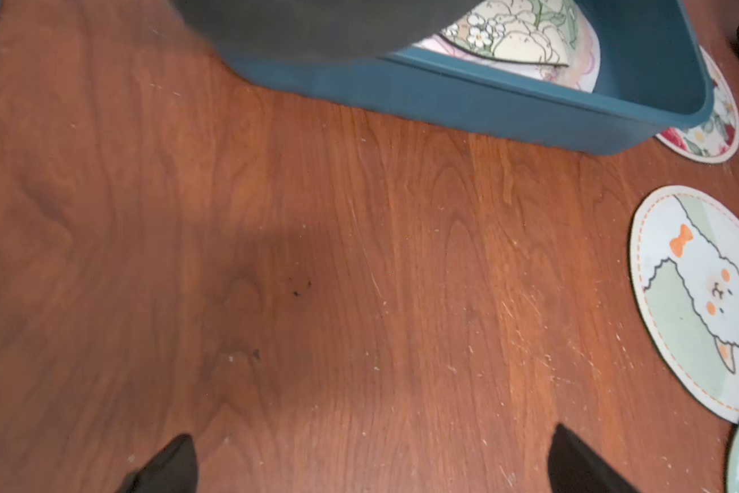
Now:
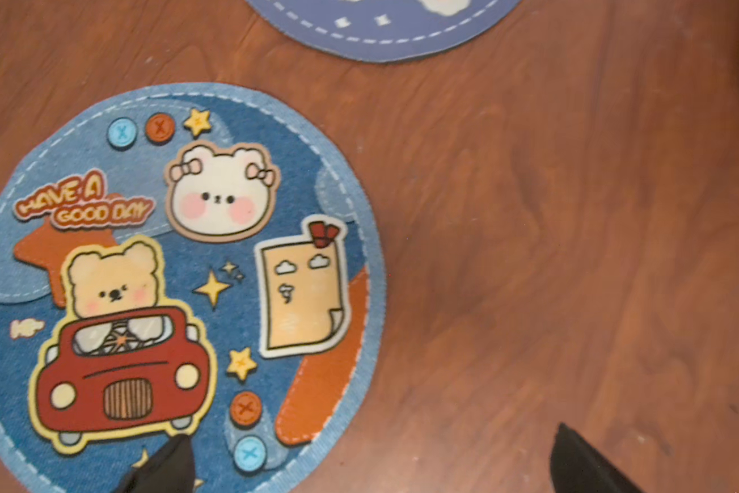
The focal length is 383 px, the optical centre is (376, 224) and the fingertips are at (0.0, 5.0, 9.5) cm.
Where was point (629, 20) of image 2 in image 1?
[107, 38]
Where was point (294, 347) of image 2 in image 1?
out of view
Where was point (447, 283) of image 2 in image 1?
out of view
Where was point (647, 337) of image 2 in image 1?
[208, 276]
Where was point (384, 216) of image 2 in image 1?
out of view
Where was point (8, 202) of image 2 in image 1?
out of view
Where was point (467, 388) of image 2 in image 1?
[39, 415]
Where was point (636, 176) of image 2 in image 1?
[155, 155]
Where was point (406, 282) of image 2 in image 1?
out of view
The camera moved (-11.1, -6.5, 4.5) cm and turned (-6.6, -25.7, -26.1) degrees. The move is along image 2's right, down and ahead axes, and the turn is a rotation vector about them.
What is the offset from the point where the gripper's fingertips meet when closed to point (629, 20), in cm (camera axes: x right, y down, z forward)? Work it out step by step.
Same point in image 1: (107, 38)
Lens distortion: small
With the camera's turn undone = (107, 38) rotated by (6.6, 25.7, 26.1) degrees = (402, -47)
Shift in x = 402 - 629 = -227 px
Pixels from centre = 402 - 376 = 26 px
Depth = (focal length × move right - pixels from centre × move ahead) / shift = (383 × (-11.1) - 26 × 4.5) / (-227) = (-4251.3 - 117) / (-227) = -4368.3 / (-227) = 19.2 cm
Right of the camera ≈ 12.7 cm
Down from the camera ≈ -9.6 cm
Offset = (right, down, depth) - fingertips = (12.7, -9.6, 19.2) - (0.0, 5.0, 9.5) = (12.7, -14.6, 9.7) cm
Between the fingers? no
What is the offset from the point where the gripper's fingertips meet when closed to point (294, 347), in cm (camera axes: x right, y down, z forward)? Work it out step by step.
Same point in image 1: out of view, so can't triangulate
Estimated depth ≈ 16.5 cm
Right of the camera ≈ -3.6 cm
Down from the camera ≈ 5.0 cm
Offset = (right, down, depth) - fingertips = (-3.6, 5.0, 16.5) - (0.0, 5.0, 9.5) = (-3.6, 0.0, 7.0) cm
Between the fingers? no
